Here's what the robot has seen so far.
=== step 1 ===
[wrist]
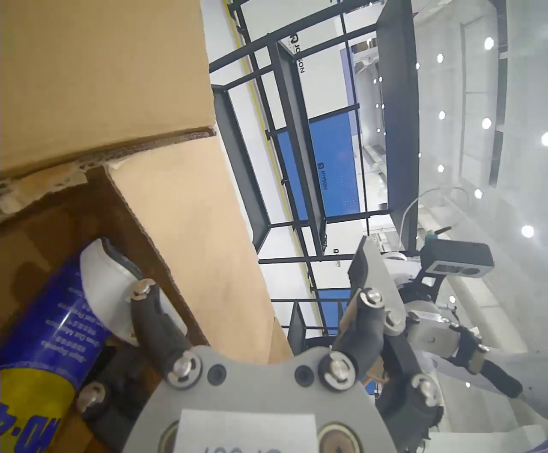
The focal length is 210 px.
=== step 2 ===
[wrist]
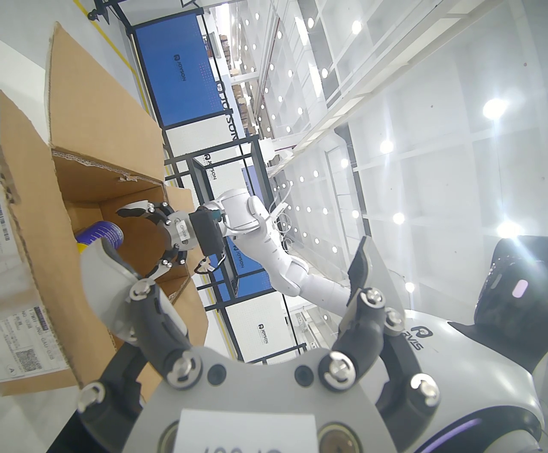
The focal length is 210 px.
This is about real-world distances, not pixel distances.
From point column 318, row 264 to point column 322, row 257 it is three hundred eleven millimetres.
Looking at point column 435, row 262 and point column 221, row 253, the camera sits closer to point column 221, row 253.
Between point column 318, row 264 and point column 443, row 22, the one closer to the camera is point column 443, row 22.
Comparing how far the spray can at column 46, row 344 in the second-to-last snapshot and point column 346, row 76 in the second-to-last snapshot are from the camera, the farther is point column 346, row 76 in the second-to-last snapshot.
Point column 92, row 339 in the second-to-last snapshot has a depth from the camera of one hundred fifty millimetres.
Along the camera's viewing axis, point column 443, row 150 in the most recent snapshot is three thousand one hundred seventy-eight millimetres out.
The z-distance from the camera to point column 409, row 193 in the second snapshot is three thousand eight hundred seventy-two millimetres.
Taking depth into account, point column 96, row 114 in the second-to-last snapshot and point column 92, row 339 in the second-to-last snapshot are one hundred sixty-three millimetres apart.
